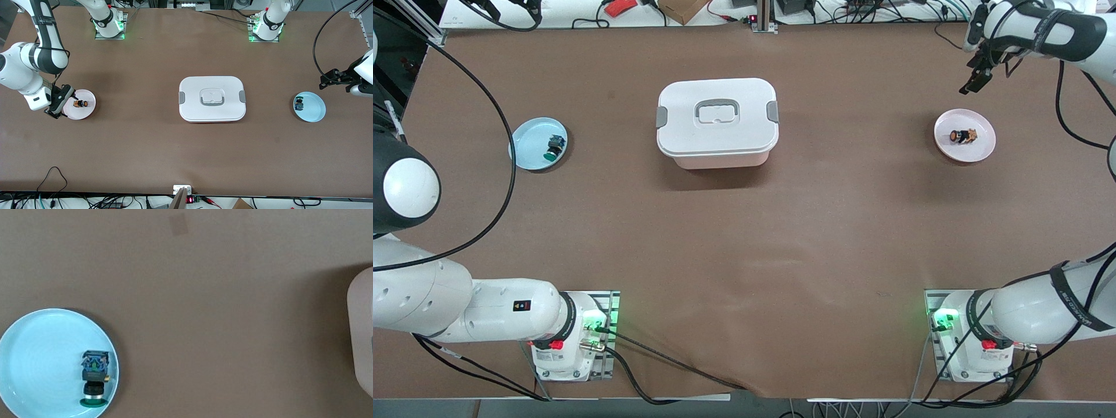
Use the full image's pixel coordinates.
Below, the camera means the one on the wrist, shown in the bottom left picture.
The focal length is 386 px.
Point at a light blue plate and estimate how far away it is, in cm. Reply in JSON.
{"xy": [31, 368], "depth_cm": 57.7}
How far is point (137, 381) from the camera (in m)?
0.581
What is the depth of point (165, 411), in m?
0.585
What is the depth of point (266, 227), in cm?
55.9
